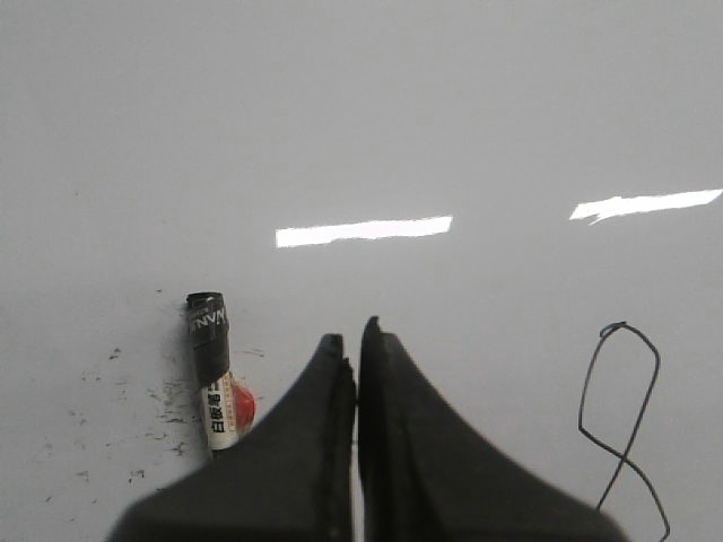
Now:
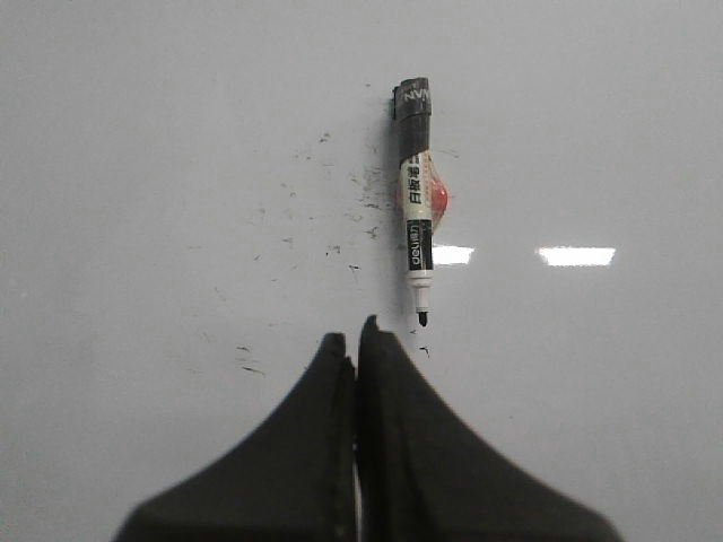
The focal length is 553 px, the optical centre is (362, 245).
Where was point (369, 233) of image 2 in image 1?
[176, 450]
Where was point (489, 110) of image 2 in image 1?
[291, 305]
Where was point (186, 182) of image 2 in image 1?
out of view
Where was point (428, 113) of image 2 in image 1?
[225, 332]
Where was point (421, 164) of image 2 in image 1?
[222, 389]
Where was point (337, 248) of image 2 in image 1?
[140, 473]
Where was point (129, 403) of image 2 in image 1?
out of view
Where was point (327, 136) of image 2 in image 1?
[117, 351]
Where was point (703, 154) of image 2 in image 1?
[485, 328]
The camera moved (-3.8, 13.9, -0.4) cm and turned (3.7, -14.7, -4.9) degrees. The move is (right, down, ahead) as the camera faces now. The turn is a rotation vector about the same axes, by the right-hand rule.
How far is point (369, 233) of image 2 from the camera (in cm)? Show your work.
In image 1: (176, 450)
Lens distortion: small
Corrected for the turn = (176, 450) rotated by (-3.7, 14.7, 4.9) degrees = (304, 469)
Shift in y = 469 - 233 = 236 px
Pixels from centre = 469 - 245 = 224 px
Depth = (focal length * move down - pixels from centre * move ahead) / shift = (553 * 13.9 - 224 * (-0.4)) / 236 = (7686.7 - (-89.6)) / 236 = 7776.3 / 236 = 33.0 cm
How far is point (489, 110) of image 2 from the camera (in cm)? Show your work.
In image 1: (291, 305)
Lens distortion: small
Corrected for the turn = (291, 305) rotated by (-3.7, 14.7, 4.9) degrees = (427, 341)
Shift in y = 341 - 110 = 231 px
Pixels from centre = 341 - 245 = 96 px
Depth = (focal length * move down - pixels from centre * move ahead) / shift = (553 * 13.9 - 96 * (-0.4)) / 231 = (7686.7 - (-38.4)) / 231 = 7725.1 / 231 = 33.4 cm
